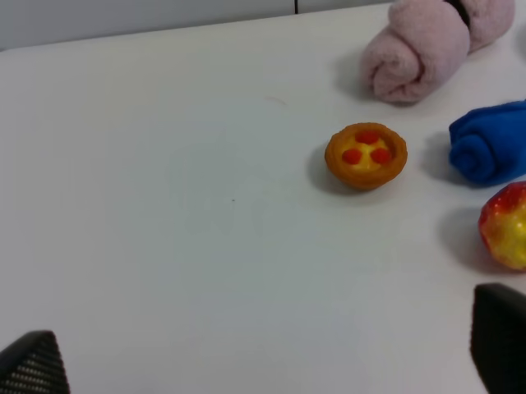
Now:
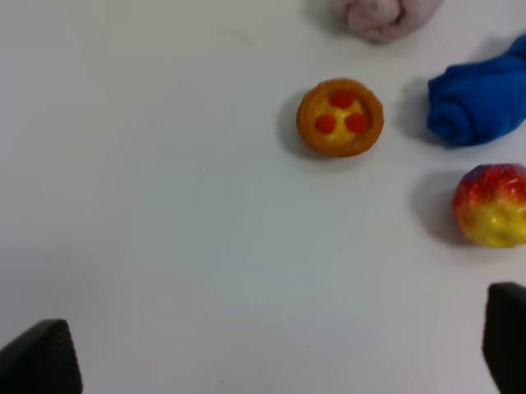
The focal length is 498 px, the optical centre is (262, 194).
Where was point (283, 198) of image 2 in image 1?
[311, 225]
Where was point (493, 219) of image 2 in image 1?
[519, 224]
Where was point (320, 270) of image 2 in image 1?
[346, 291]
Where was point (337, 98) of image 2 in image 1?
[363, 136]
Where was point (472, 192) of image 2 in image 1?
[496, 205]
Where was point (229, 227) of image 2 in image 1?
[256, 249]
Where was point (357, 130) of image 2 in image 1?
[382, 162]
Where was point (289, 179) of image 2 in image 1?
[317, 209]
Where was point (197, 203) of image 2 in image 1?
[227, 227]
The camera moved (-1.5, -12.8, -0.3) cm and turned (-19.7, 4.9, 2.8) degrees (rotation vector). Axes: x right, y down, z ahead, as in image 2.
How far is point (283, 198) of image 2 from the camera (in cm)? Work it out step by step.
Same point in image 1: (311, 225)
Lens distortion: small
Corrected for the turn = (311, 225) rotated by (19.7, -4.9, -2.8) degrees = (266, 49)
Shift in y = 49 - 198 = -149 px
Pixels from centre = 49 - 194 = -145 px
Depth = (focal length * move down - pixels from centre * move ahead) / shift = (498 * (-12.8) - (-145) * (-0.3)) / (-149) = (-6374.4 - 43.5) / (-149) = -6417.9 / (-149) = 43.1 cm
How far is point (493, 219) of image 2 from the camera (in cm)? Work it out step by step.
Same point in image 1: (519, 224)
Lens distortion: small
Corrected for the turn = (519, 224) rotated by (19.7, -4.9, -2.8) degrees = (474, 39)
Shift in y = 39 - 219 = -180 px
Pixels from centre = 39 - 194 = -155 px
Depth = (focal length * move down - pixels from centre * move ahead) / shift = (498 * (-12.8) - (-155) * (-0.3)) / (-180) = (-6374.4 - 46.5) / (-180) = -6420.9 / (-180) = 35.7 cm
